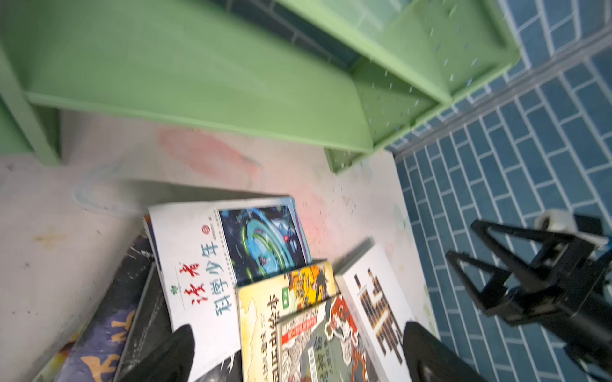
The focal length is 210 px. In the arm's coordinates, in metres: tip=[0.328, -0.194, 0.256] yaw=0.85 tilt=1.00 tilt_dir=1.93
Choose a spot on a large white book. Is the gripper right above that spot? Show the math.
Large white book: at (228, 243)
Spot straight below the gripper: (195, 306)
Error right in the image ≈ 0.035 m
Error up in the image ≈ 0.075 m
Image right, in the arm's axes = (cos(yaw), sin(yaw)) = (cos(0.85), sin(0.85)) = (0.660, 0.751)
Image up, in the arm's axes = (-sin(yaw), cos(yaw)) = (-0.751, 0.660)
Move = error right × image right + error up × image up = 0.035 × (0.660, 0.751) + 0.075 × (-0.751, 0.660) = (-0.033, 0.076) m
Target = tip + move = (0.328, -0.194) + (-0.033, 0.076) = (0.295, -0.118) m
Length of the move = √((-0.033)² + 0.076²) = 0.083 m
Lined up (within 0.02 m)? 0.083 ≥ 0.02, so no
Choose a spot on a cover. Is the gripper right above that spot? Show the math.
Cover: at (275, 297)
Spot straight below the gripper: (195, 306)
Error right in the image ≈ 0.116 m
Error up in the image ≈ 0.007 m
Image right, in the arm's axes = (cos(yaw), sin(yaw)) = (cos(0.85), sin(0.85)) = (0.660, 0.751)
Image up, in the arm's axes = (-sin(yaw), cos(yaw)) = (-0.751, 0.660)
Move = error right × image right + error up × image up = 0.116 × (0.660, 0.751) + 0.007 × (-0.751, 0.660) = (0.071, 0.092) m
Target = tip + move = (0.328, -0.194) + (0.071, 0.092) = (0.399, -0.102) m
Length of the move = √(0.071² + 0.092²) = 0.116 m
Lined up (within 0.02 m)? 0.116 ≥ 0.02, so no
